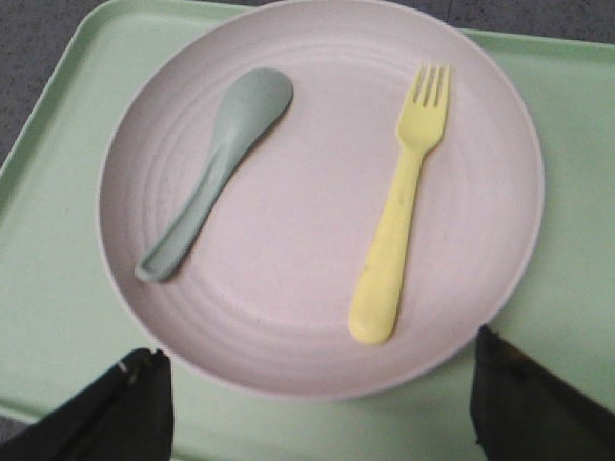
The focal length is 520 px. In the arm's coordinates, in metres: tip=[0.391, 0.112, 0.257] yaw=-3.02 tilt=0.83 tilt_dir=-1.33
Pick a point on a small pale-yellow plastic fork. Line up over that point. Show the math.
Small pale-yellow plastic fork: pixel (372, 315)
Where the gripper would land: (359, 443)
Offset right in the image ≈ 0.010 m
Offset up in the image ≈ 0.055 m
Image right, in the arm's axes = (cos(yaw), sin(yaw)) = (cos(-3.02), sin(-3.02)) = (-0.993, -0.121)
Image up, in the arm's axes = (-sin(yaw), cos(yaw)) = (0.121, -0.993)
Move = offset right × image right + offset up × image up = 0.010 × (-0.993, -0.121) + 0.055 × (0.121, -0.993) = (-0.003, -0.056) m
Target = tip + move = (0.391, 0.112) + (-0.003, -0.056) = (0.388, 0.056) m
Length of the move = √((-0.003)² + (-0.056)²) = 0.056 m
Lined up already (within 0.02 m)? 0.056 ≥ 0.02, so no
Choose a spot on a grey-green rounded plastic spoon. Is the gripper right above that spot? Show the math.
Grey-green rounded plastic spoon: pixel (259, 97)
Where the gripper would land: (359, 443)
Offset right in the image ≈ -0.046 m
Offset up in the image ≈ 0.186 m
Image right, in the arm's axes = (cos(yaw), sin(yaw)) = (cos(-3.02), sin(-3.02)) = (-0.993, -0.121)
Image up, in the arm's axes = (-sin(yaw), cos(yaw)) = (0.121, -0.993)
Move = offset right × image right + offset up × image up = -0.046 × (-0.993, -0.121) + 0.186 × (0.121, -0.993) = (0.068, -0.179) m
Target = tip + move = (0.391, 0.112) + (0.068, -0.179) = (0.459, -0.067) m
Length of the move = √(0.068² + (-0.179)²) = 0.191 m
Lined up (within 0.02 m)? 0.191 ≥ 0.02, so no
